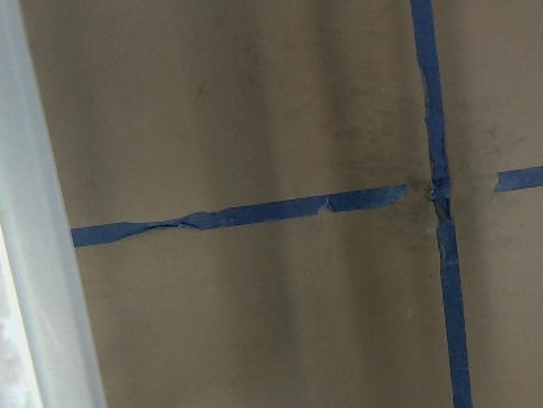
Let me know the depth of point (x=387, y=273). 312 mm
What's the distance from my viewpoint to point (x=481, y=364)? 316 mm
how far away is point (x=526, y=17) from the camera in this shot 284 mm
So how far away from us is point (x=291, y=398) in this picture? 328 mm
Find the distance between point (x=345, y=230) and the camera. 309 mm
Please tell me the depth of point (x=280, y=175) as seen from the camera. 308 mm
